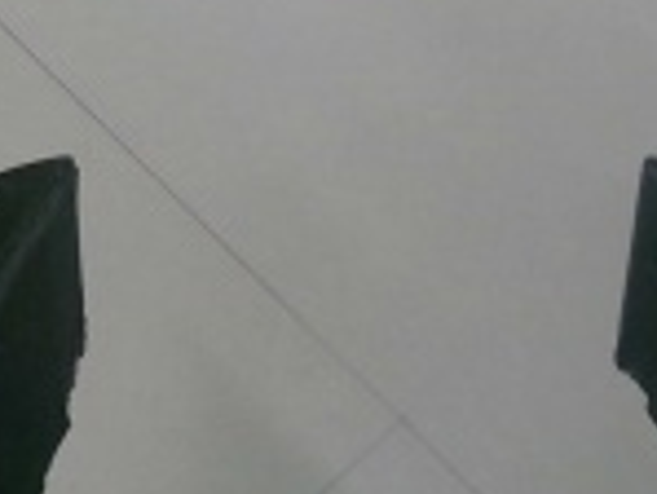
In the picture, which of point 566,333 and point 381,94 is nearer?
point 566,333

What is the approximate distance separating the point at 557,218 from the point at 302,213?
0.06 meters

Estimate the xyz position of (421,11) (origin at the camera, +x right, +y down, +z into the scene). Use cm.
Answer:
(2.3, -6.0, 24.2)

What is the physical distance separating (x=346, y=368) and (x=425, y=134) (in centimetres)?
6.0

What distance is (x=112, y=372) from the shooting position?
0.20 meters

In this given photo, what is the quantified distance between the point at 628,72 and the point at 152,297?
0.12 meters

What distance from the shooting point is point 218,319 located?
0.659 feet

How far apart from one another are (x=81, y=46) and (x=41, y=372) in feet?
0.55

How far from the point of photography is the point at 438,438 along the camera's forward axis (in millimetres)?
188

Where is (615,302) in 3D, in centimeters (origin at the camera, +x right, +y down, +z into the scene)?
(5.8, 1.1, 20.2)

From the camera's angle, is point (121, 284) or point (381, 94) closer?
point (121, 284)

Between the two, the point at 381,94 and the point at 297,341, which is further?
the point at 381,94

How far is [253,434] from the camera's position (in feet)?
0.62

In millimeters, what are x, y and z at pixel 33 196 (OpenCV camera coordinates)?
(-29, -5, 92)

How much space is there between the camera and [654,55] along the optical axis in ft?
0.76

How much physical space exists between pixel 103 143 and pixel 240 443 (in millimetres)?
80

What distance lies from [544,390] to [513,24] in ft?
0.31

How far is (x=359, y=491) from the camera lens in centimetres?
18.3

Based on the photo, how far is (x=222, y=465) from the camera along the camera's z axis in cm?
18.6

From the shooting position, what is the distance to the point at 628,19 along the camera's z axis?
9.40 inches

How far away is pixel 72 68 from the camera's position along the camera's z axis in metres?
0.23
